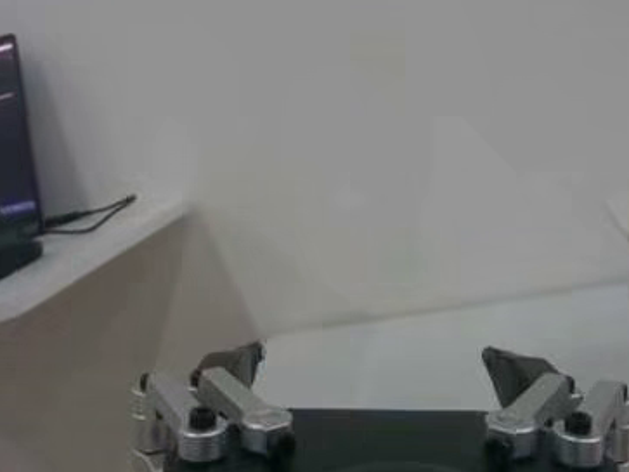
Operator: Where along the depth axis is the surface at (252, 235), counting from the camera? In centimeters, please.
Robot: It's 75.6 cm away.
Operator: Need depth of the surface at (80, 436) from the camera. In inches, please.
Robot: Somewhere near 35.5 in.
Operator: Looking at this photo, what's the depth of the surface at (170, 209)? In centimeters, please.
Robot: Roughly 70.8 cm.
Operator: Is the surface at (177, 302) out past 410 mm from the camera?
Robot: yes
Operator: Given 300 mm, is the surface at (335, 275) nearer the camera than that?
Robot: no
